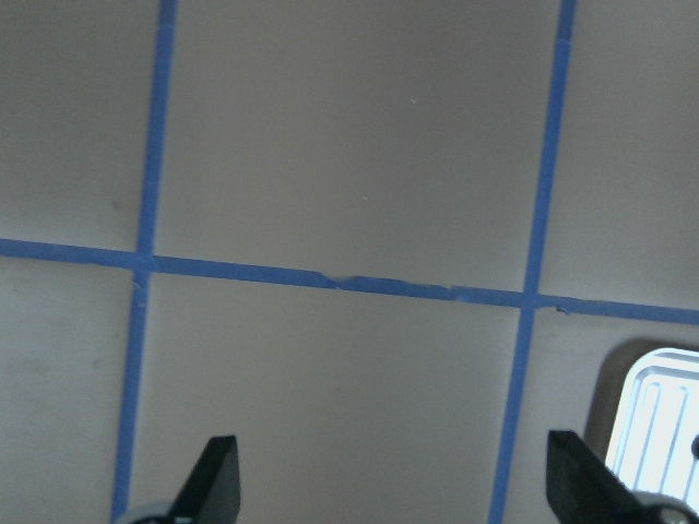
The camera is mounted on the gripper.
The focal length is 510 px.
**Question:** Where along the depth axis is the spot at <413, 221>, counting from the camera? Tell me briefly.
**Answer:** Close to 31.4cm.

**Question:** Find the real distance, not the image one, between the spot at <580, 135> and the spot at <24, 36>. Tell me briefly.
**Answer:** Roughly 33.3cm in a straight line.

**Question:** What's the depth of the spot at <580, 135> in this frame? Tell me briefly.
**Answer:** 31.6cm from the camera.

**Question:** What's the distance between the spot at <490, 421> and the spot at <611, 377>? Answer in a sentence.
**Answer:** They're about 8.6cm apart.

**Question:** Roughly how far is the spot at <406, 448> from the spot at <470, 18> in the actual scene? Tell me briefly.
**Answer:** Just about 27.2cm.

**Question:** Of the spot at <611, 377> and the spot at <24, 36>, which lies nearer to the camera? Answer in a sentence.
**Answer:** The spot at <24, 36> is the nearer one.

